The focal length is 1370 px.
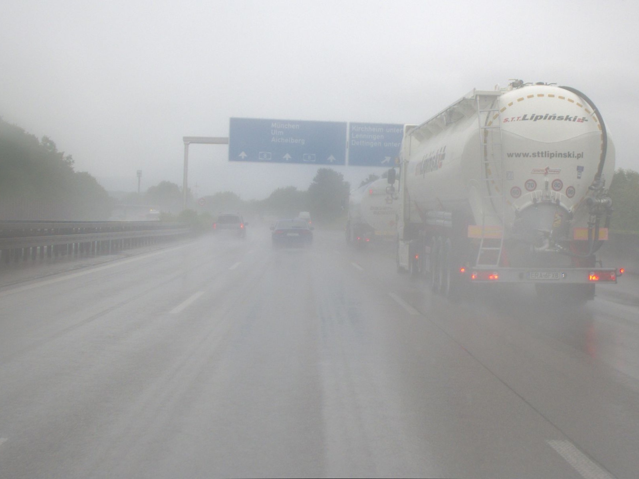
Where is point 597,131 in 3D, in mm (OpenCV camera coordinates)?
(4255, -1638, 20926)

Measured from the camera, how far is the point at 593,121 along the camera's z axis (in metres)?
21.0

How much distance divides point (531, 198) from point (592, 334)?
2339 mm

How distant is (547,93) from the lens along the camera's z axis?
2103 centimetres

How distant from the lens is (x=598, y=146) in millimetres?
20944

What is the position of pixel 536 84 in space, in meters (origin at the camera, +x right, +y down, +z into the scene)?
(3.33, -2.37, 20.98)

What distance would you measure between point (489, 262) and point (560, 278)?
112 cm

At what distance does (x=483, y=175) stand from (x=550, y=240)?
4.71 feet

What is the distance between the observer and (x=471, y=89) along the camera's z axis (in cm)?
2119

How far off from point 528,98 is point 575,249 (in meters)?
2.45

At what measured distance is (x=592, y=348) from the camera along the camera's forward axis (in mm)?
20927

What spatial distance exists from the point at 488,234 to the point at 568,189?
144cm

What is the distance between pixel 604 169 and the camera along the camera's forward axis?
2102 centimetres

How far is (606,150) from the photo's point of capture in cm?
2097

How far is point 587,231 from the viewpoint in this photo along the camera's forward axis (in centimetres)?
2131

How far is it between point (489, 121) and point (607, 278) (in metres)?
3.02

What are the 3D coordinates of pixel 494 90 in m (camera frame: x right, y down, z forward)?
(2.70, -2.28, 21.15)

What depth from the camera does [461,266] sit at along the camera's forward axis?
69.8ft
